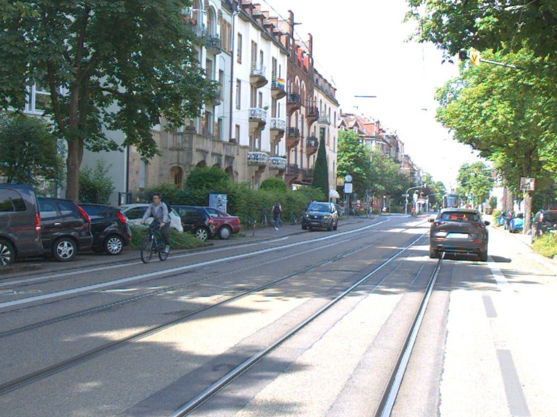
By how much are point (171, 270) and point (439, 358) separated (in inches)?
454

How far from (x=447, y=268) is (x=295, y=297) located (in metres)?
8.85

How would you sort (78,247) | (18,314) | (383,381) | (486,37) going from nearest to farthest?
(383,381) < (18,314) < (78,247) < (486,37)

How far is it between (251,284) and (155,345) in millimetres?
7299

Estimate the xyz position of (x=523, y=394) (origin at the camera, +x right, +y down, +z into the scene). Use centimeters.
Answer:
(200, 145, 678)

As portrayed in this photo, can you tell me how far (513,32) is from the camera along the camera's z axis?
29.6 metres

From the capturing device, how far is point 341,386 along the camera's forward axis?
6.88 metres

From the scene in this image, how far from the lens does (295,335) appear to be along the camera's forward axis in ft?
31.8

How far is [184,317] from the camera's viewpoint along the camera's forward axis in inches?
443

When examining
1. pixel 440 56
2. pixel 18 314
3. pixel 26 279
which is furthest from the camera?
pixel 440 56

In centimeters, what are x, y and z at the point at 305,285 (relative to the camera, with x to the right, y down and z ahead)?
(51, 138, 1571)

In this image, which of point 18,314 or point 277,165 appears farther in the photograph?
point 277,165

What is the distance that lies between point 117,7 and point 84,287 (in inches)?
419

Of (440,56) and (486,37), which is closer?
(486,37)

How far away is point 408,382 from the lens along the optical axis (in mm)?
7236

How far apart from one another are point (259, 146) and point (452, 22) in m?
46.9

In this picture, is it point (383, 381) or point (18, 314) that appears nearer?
point (383, 381)

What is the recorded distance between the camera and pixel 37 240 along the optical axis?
18.8 meters

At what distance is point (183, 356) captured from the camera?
8.20 meters

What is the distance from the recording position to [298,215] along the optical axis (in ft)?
198

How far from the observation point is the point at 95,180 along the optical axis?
45122 millimetres

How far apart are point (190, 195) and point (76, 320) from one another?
1348 inches

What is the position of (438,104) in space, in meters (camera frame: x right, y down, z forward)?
(13.71, -8.45, 70.83)
